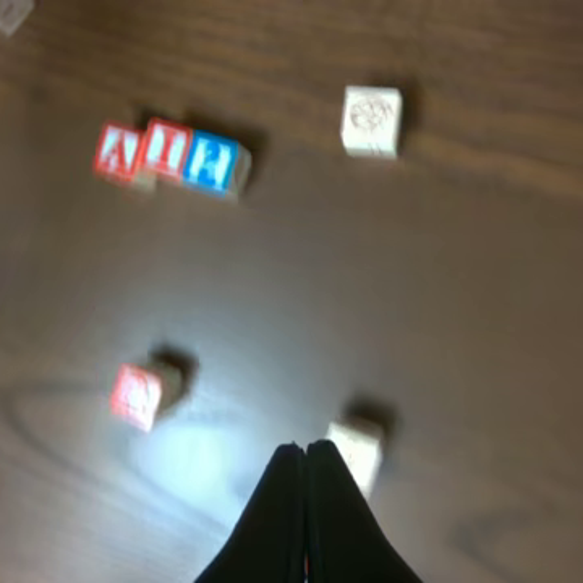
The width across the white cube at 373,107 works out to 32 millimetres.
